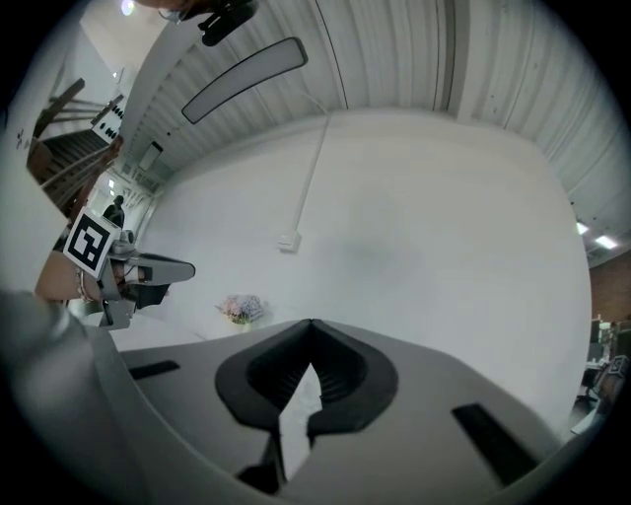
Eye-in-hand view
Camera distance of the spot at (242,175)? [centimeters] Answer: 107.5cm
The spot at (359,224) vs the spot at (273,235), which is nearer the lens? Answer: the spot at (359,224)
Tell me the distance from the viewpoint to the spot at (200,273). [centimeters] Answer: 82.1cm
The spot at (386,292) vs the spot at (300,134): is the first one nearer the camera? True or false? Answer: true
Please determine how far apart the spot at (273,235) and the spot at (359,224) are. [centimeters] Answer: 41.9cm
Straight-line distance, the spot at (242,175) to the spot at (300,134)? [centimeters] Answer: 59.0cm
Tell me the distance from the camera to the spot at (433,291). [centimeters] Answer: 44.4cm
